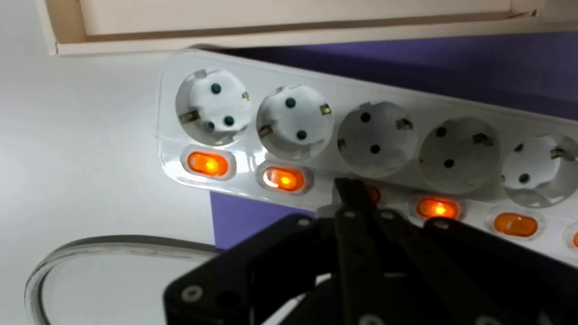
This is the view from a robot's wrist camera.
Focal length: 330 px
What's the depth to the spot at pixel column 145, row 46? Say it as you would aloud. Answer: Seven inches
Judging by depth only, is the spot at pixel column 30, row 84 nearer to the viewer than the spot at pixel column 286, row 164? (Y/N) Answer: N
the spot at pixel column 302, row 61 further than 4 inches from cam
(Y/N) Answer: Y
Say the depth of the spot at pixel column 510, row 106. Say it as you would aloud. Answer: Seven inches
